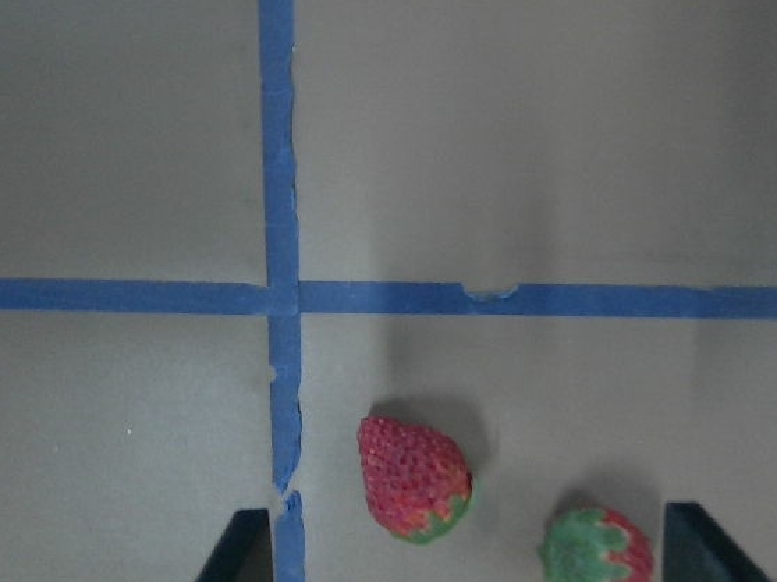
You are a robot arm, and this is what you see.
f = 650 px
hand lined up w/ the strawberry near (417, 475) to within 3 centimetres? Yes
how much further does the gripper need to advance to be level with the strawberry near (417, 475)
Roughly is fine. Around 2 centimetres to go.
